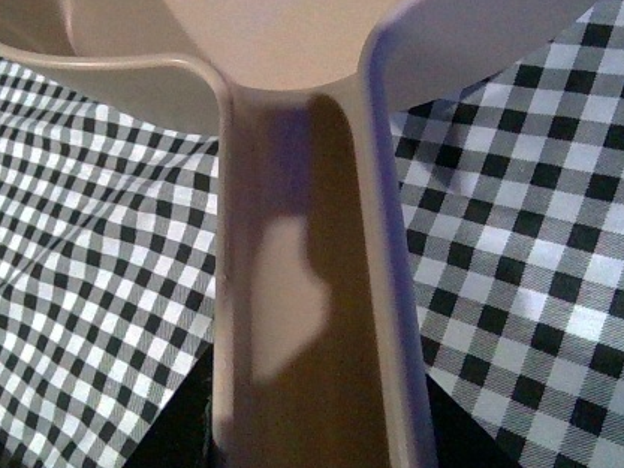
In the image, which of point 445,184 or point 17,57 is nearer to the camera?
point 17,57

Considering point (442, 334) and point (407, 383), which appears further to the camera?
point (442, 334)

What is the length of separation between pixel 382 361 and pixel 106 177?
329 millimetres

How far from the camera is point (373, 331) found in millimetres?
90

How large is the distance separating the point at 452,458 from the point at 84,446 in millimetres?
295

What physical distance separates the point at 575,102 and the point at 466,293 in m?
0.090

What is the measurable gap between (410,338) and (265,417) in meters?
0.024

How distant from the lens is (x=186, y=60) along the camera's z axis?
0.103 meters

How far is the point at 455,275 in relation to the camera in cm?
25.3

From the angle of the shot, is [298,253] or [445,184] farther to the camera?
[445,184]

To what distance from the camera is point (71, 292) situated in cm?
35.4

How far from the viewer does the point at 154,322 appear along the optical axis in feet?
1.038

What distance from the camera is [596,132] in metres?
0.246

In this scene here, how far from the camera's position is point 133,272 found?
33.4cm

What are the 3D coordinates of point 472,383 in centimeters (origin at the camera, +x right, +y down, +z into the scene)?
(6.2, 5.8, 23.9)

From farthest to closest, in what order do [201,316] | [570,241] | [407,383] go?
[201,316], [570,241], [407,383]

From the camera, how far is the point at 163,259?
0.326 m

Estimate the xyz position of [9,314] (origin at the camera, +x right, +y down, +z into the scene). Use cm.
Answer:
(-19.7, 5.3, 37.1)

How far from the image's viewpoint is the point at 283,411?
88mm

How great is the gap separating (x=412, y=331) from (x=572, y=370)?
0.171 m

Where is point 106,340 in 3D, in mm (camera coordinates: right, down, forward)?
(-116, 60, 330)

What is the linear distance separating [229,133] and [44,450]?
0.309m

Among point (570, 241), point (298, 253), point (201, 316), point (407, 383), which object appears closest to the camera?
point (407, 383)
